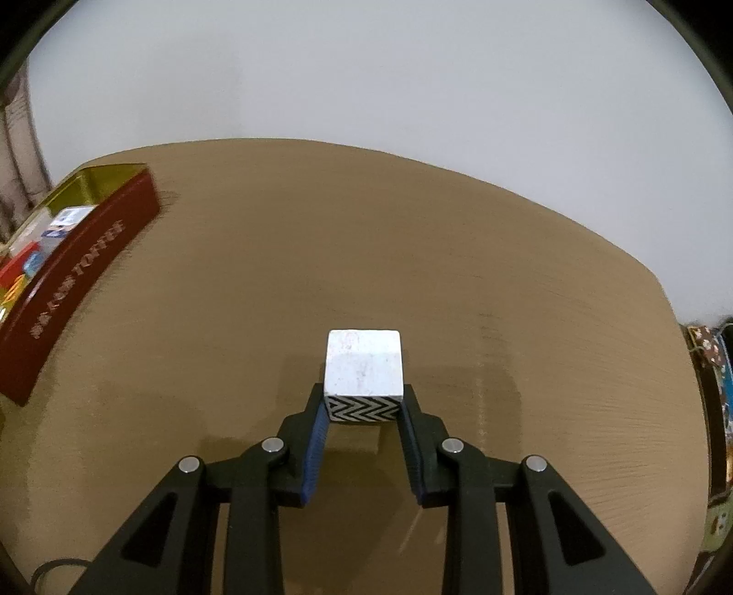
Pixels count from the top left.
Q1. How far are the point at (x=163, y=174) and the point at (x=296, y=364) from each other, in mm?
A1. 285 mm.

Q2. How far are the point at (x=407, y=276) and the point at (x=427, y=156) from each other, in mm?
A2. 217 mm.

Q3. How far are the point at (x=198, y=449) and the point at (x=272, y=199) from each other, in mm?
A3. 188 mm.

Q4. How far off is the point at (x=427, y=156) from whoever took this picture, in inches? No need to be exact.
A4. 12 in.

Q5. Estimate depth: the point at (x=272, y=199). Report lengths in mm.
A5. 208 mm.

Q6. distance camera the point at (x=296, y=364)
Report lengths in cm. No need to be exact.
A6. 13 cm.

